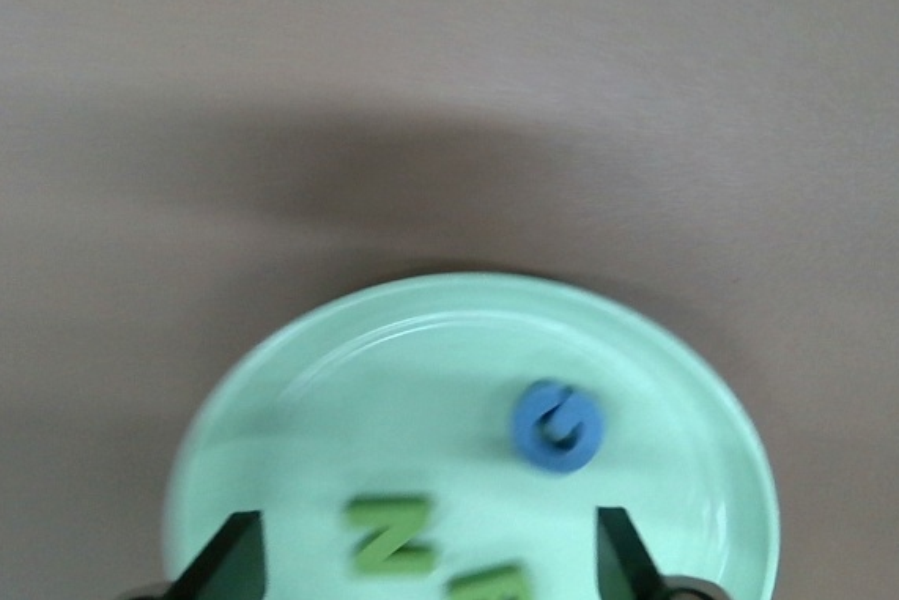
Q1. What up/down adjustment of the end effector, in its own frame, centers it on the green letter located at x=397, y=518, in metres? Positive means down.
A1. 0.023

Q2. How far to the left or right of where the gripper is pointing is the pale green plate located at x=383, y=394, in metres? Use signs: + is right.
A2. -0.018

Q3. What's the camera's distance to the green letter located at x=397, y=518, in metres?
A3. 0.215

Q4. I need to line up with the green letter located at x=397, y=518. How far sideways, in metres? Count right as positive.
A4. -0.014

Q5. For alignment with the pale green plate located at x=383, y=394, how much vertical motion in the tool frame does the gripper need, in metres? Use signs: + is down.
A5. -0.023

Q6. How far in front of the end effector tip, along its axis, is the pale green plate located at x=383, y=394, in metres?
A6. 0.047

